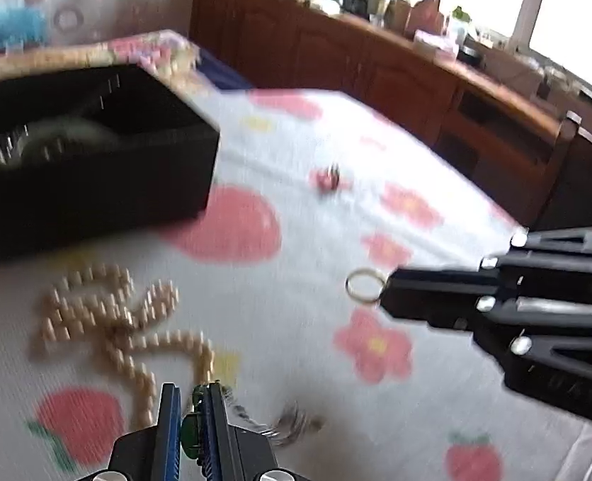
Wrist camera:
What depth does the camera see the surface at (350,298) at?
23.3 cm.

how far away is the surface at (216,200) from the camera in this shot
26.5 cm.

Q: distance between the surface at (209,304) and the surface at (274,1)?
180.2 cm.

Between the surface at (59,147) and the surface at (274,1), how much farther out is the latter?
144.6 cm.

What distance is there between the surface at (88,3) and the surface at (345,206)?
201.8 cm.

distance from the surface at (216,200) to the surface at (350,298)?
10.1 cm.

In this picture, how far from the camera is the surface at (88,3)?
168.1 cm.

